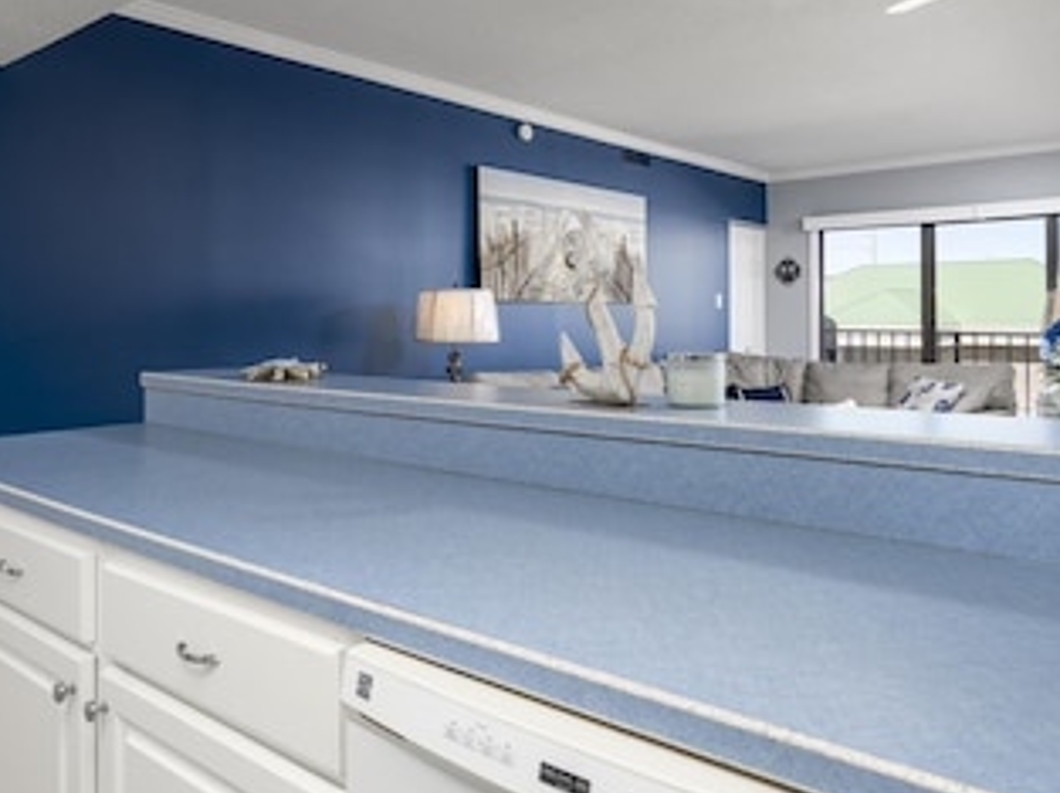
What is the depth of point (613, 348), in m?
1.690
